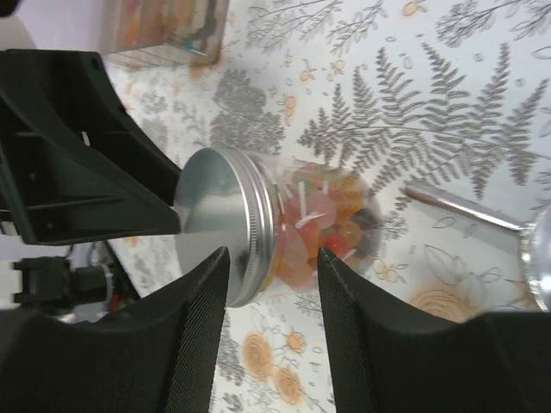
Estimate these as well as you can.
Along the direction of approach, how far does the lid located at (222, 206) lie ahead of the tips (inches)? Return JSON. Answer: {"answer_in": 0.9}
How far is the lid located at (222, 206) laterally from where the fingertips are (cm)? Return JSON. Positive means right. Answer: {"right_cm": -2.4}
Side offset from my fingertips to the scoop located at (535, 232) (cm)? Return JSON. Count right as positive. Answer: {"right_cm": 10.8}
